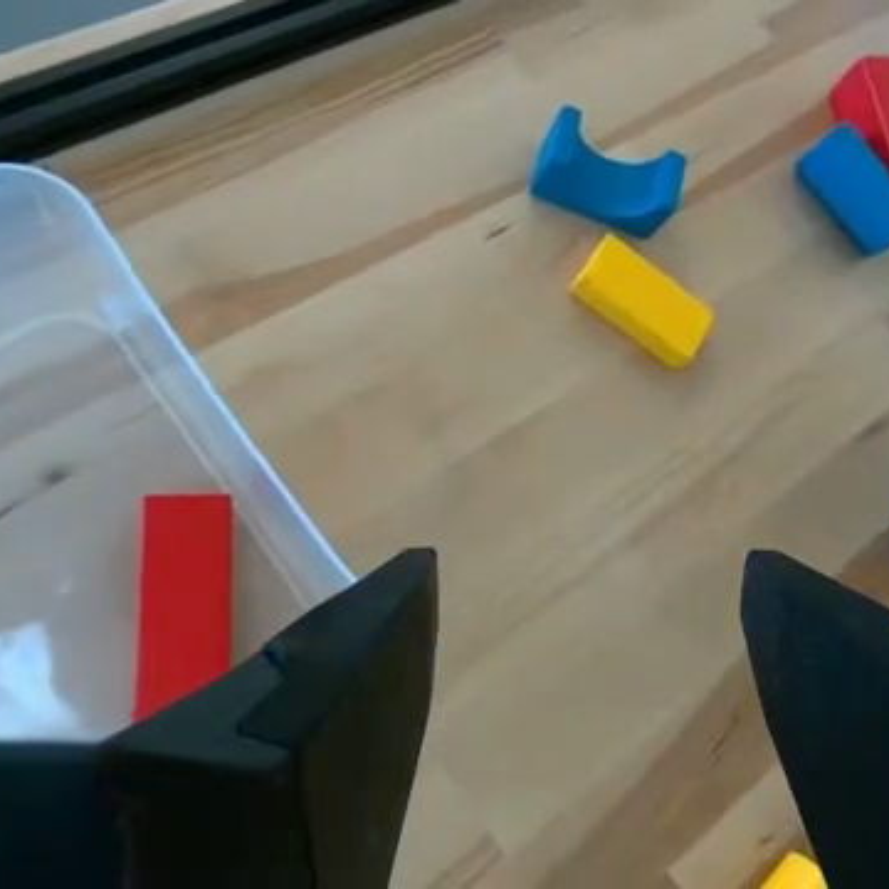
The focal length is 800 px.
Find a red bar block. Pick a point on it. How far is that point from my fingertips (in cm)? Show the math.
Where the fingertips would meet: at (605, 592), depth ~ 11.0 cm
Red bar block: at (188, 519), depth ~ 27.5 cm
Forward = object depth - fingertip depth = 27.5 - 11.0 = 16.5 cm
Right of the fingertips ~ -12.8 cm
Down from the fingertips ~ 0.4 cm
Straight-line distance = sqrt(forward**2 + right**2 + down**2) = sqrt(16.5**2 + (-12.8)**2 + 0.4**2) = 20.9 cm
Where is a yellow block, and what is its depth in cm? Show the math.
Location: (621, 285)
Opposite edges: (589, 261), (699, 344)
Size in the image = sqrt((699 - 589)**2 + (344 - 261)**2) = 138 px
Actual size ~ 6.1 cm
Depth = focal length * actual size / size in the image = 800 * 6.1 / 138 = 35.4 cm
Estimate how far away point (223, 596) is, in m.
0.273
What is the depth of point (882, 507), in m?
0.381
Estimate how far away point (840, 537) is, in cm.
37.1
